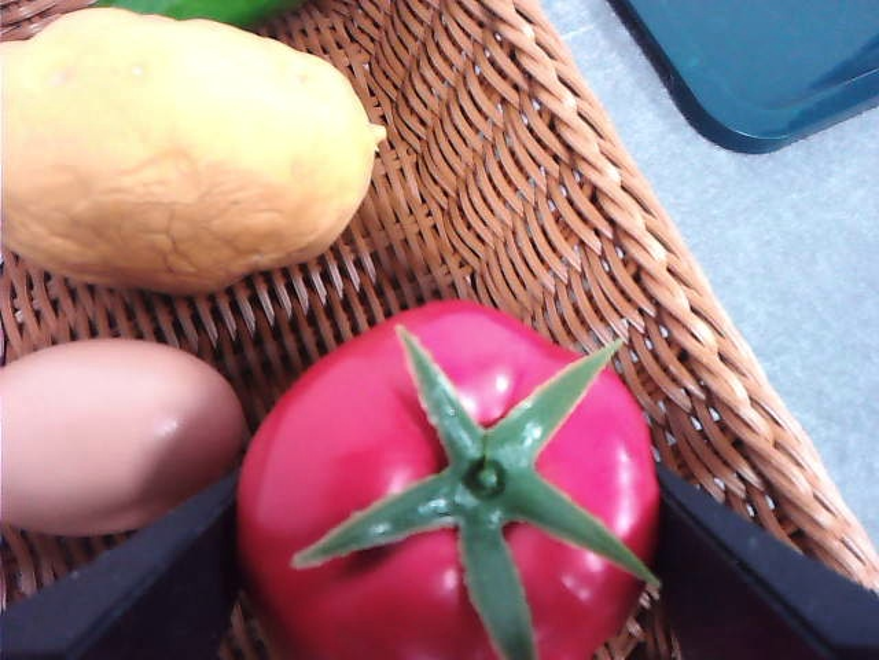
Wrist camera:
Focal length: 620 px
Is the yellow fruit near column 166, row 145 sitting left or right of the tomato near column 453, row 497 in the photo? Left.
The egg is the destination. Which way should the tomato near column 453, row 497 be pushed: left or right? Left.
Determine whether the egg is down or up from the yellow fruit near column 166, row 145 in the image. Down.
